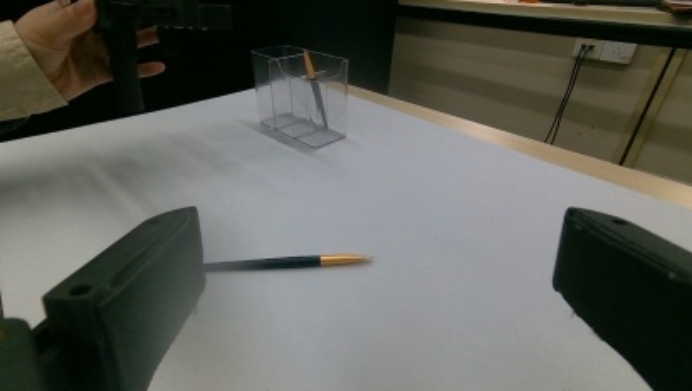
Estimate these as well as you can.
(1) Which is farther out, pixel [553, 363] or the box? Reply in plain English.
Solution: As for pixel [553, 363] and the box, the farther away is the box.
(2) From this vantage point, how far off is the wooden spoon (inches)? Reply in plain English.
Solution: I'd need a view that shows the wooden spoon, and this one doesn't.
